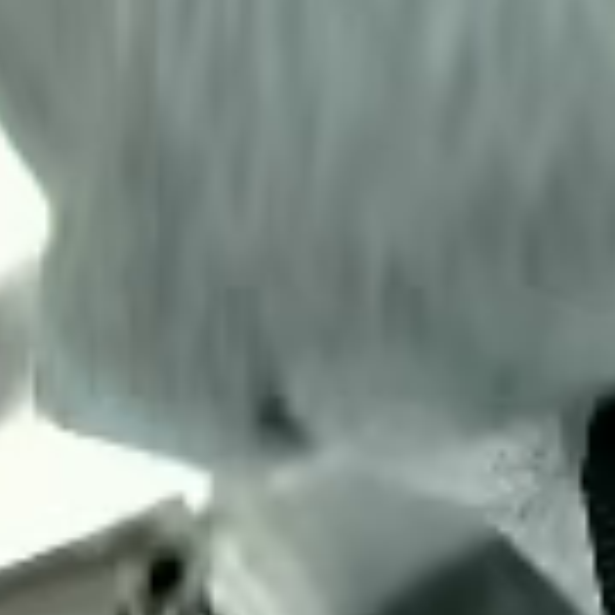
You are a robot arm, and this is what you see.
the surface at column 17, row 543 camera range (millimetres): 270
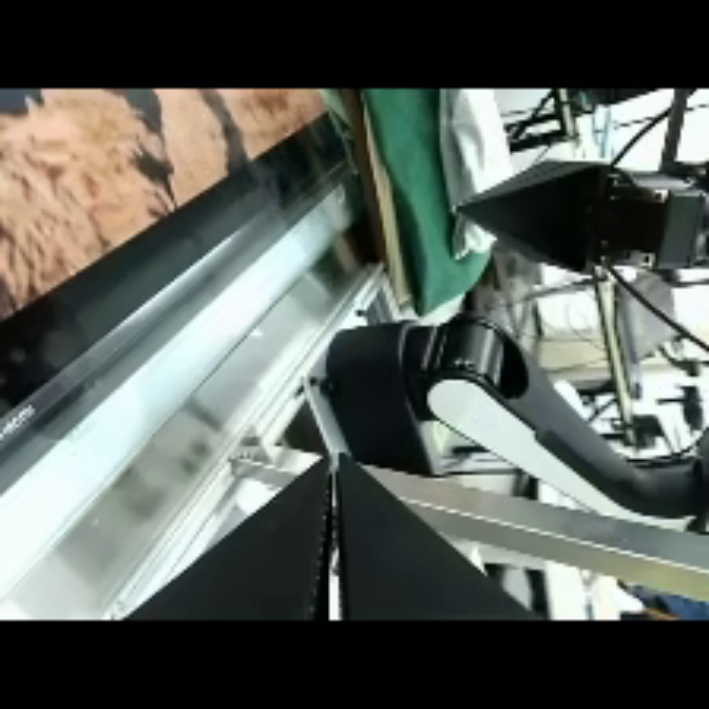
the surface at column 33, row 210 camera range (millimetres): 417
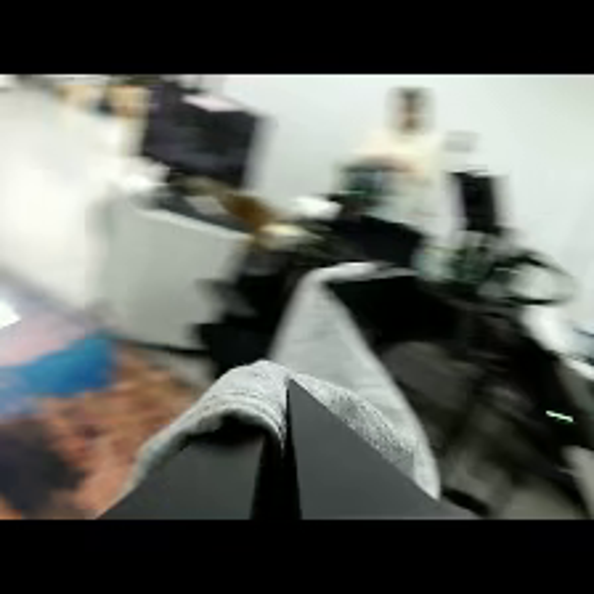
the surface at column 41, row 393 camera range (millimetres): 1052
